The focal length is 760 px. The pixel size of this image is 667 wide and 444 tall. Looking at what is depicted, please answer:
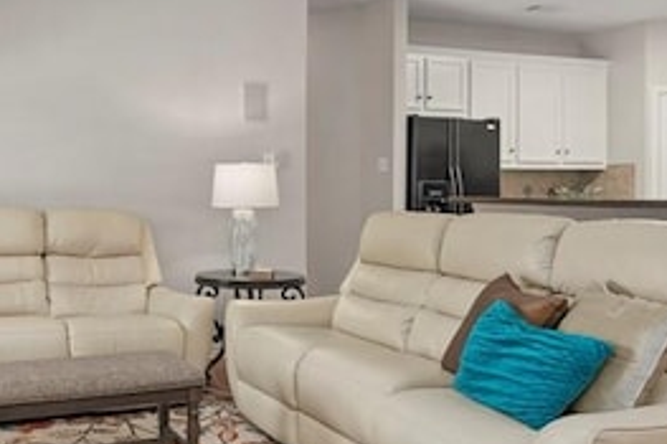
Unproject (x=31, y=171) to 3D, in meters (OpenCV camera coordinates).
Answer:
(-1.81, -0.31, 4.33)

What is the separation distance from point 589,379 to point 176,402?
131 cm

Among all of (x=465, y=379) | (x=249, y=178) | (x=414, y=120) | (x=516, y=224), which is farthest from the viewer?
(x=414, y=120)

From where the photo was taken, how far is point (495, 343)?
2.55 metres

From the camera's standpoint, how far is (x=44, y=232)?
3951 millimetres

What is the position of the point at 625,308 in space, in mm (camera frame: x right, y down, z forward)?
(823, 248, 2537)

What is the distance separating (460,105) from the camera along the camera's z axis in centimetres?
722

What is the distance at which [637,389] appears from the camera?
2.39 metres

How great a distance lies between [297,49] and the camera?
5.37m

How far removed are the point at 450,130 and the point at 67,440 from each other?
4421 millimetres

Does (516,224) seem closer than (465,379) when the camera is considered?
No

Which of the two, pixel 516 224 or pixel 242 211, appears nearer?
pixel 516 224

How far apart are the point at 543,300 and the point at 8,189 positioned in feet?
9.94

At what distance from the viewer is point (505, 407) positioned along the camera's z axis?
2424mm

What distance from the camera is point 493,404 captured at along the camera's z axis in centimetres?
246

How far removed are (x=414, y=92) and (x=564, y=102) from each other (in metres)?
1.74

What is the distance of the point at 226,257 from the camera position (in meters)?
5.13

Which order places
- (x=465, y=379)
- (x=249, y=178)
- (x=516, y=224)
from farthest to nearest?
(x=249, y=178), (x=516, y=224), (x=465, y=379)

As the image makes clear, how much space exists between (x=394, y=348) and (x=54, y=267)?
1.86 metres

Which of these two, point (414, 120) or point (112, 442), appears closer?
point (112, 442)

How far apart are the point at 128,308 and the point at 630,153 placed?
5.66 meters

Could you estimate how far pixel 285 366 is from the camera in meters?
3.16

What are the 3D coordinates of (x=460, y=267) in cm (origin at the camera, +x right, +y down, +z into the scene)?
(48, 18, 330)
